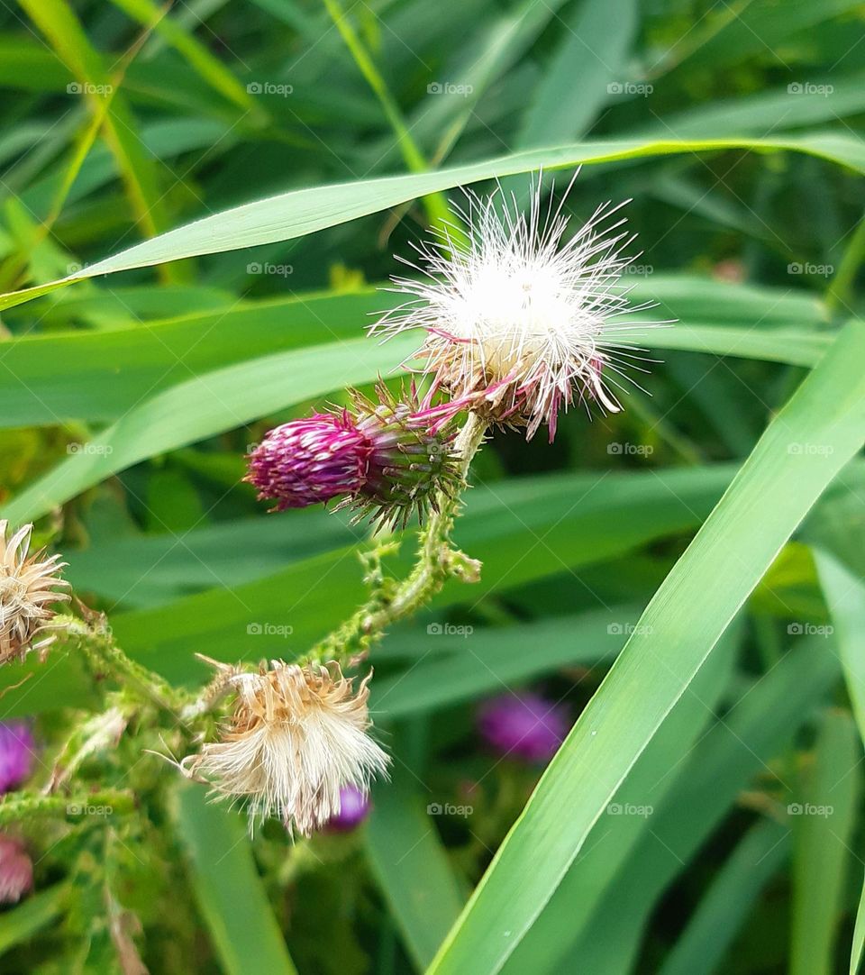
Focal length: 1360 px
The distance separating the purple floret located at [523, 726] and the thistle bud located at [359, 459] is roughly 3.5 in.
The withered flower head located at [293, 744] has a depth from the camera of 5.5 in.
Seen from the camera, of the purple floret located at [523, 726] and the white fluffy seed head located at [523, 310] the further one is the purple floret.
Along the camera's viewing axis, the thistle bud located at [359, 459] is 5.5 in out.
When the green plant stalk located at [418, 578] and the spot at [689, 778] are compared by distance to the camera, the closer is the green plant stalk located at [418, 578].
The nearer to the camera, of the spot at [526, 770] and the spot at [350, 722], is the spot at [350, 722].
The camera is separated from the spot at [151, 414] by 7.0 in.
